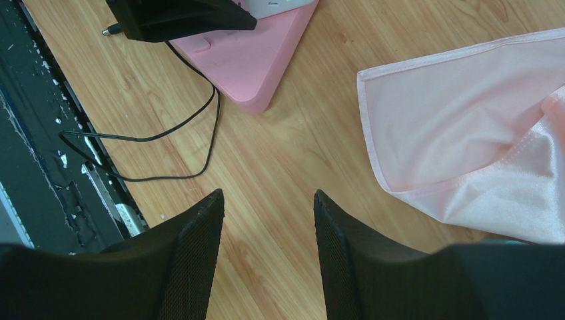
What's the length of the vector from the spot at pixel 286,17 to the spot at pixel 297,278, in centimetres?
22.8 centimetres
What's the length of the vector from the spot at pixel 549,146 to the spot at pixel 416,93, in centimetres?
9.8 centimetres
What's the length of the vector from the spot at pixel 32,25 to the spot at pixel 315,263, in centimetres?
40.2 centimetres
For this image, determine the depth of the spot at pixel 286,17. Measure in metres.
0.229 metres
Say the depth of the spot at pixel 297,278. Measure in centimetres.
26.6 centimetres
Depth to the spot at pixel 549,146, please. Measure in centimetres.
20.0 centimetres
